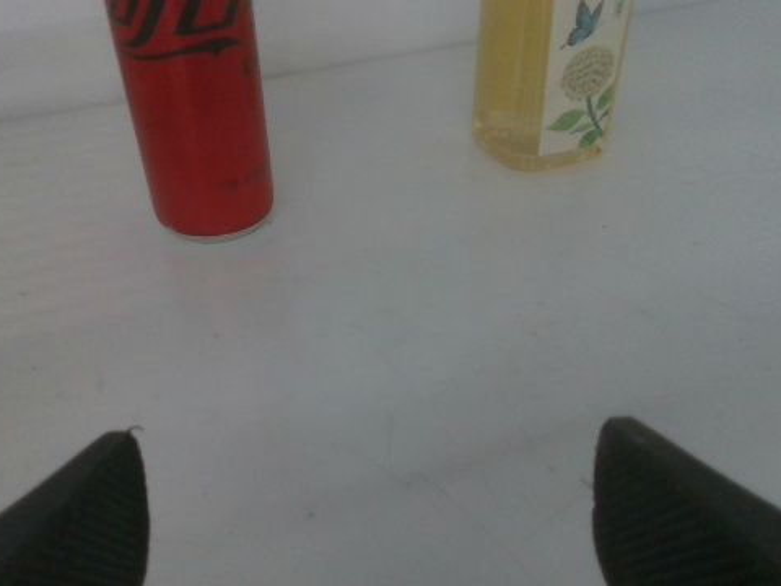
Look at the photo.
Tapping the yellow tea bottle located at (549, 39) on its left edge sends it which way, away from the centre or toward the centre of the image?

away from the centre

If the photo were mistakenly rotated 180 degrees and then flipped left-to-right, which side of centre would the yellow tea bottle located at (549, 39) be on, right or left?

right

